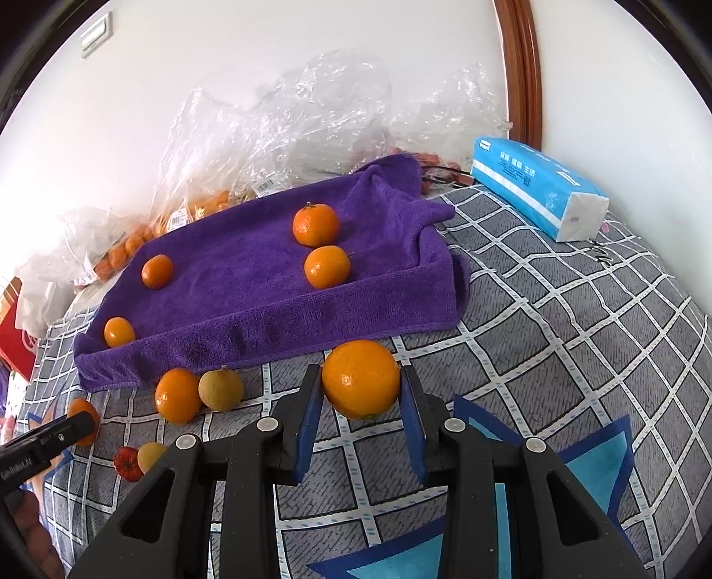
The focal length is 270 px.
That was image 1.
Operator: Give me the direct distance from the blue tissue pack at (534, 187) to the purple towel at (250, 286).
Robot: about 28.2 cm
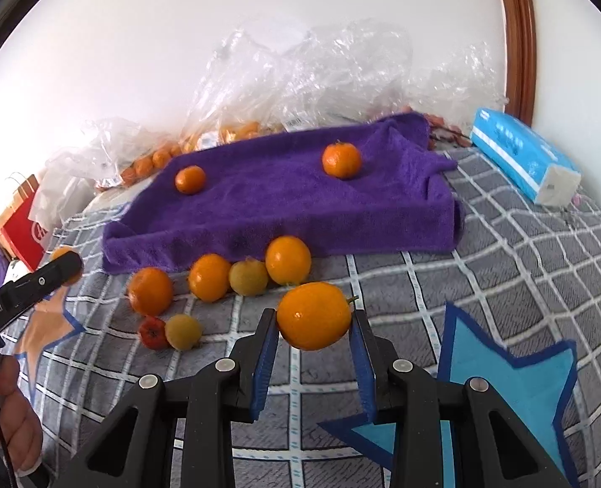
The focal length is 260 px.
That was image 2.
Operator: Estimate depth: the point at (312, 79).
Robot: about 33.4 cm
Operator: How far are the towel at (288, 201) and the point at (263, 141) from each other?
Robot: about 13.8 cm
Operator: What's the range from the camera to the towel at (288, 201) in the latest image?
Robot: about 26.3 cm
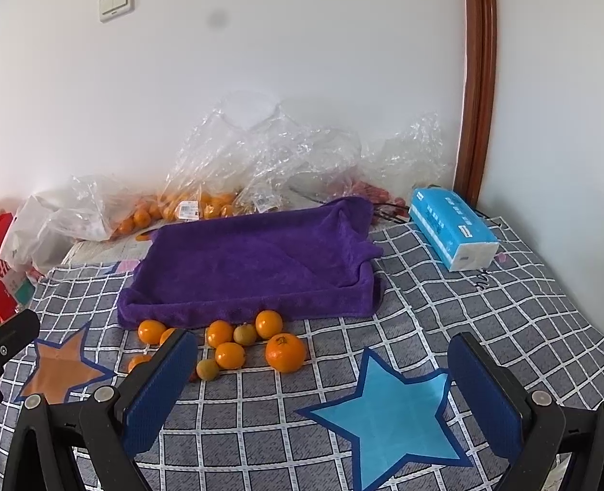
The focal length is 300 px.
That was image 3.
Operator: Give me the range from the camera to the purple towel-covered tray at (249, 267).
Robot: about 44.9 cm
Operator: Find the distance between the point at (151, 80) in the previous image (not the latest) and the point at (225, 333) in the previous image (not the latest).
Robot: about 57.3 cm
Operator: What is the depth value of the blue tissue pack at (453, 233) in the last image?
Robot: about 38.6 cm
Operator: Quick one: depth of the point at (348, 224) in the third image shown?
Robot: about 47.0 cm
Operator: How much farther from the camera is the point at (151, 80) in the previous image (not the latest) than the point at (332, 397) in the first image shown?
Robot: 31.5 cm
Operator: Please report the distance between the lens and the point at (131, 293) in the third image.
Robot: about 35.4 cm
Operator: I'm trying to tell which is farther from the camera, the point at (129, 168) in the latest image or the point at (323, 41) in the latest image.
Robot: the point at (129, 168) in the latest image
